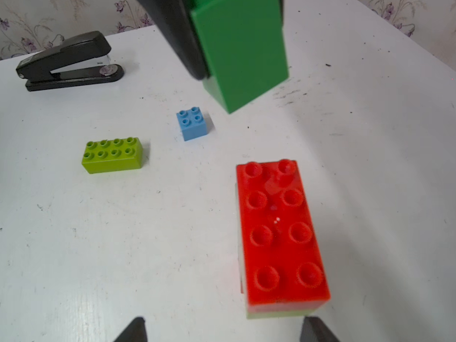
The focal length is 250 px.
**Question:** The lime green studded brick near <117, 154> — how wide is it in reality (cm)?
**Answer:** 3.6 cm

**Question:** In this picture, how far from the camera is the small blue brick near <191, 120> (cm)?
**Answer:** 31.8 cm

